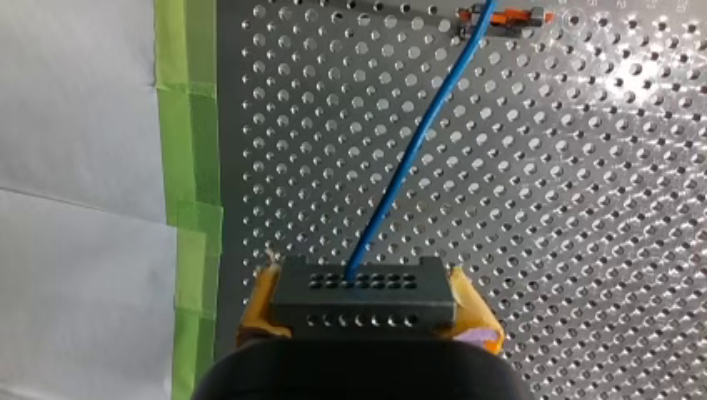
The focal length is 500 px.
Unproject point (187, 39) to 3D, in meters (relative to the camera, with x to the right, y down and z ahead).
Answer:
(-0.132, -0.137, 0.395)

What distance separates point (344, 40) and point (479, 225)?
0.184 m

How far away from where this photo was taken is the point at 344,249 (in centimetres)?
43.7

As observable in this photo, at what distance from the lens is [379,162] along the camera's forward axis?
0.408m

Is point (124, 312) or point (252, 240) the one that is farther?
point (124, 312)

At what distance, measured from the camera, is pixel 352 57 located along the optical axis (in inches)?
15.15

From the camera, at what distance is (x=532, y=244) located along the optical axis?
0.416 meters

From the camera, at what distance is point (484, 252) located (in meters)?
0.423

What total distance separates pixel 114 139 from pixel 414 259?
0.908 feet

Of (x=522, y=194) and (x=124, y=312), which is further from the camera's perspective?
(x=124, y=312)

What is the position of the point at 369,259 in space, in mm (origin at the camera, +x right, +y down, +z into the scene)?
(12, 39, 438)

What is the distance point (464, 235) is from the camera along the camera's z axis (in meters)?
0.424

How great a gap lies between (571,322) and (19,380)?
581 millimetres

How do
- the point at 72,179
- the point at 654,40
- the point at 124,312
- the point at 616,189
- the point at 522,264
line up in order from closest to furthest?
the point at 654,40, the point at 616,189, the point at 522,264, the point at 72,179, the point at 124,312

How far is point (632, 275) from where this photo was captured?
0.416 meters

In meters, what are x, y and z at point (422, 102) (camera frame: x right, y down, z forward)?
(0.052, -0.087, 0.389)

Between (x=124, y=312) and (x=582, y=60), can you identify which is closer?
(x=582, y=60)

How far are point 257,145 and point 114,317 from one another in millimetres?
237

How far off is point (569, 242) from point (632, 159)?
8.0 centimetres

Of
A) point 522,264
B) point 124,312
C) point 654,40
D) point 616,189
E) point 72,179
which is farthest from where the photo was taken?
point 124,312

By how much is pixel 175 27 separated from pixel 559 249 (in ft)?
1.164

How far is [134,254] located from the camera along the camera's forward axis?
18.39 inches

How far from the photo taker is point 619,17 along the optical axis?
1.166ft
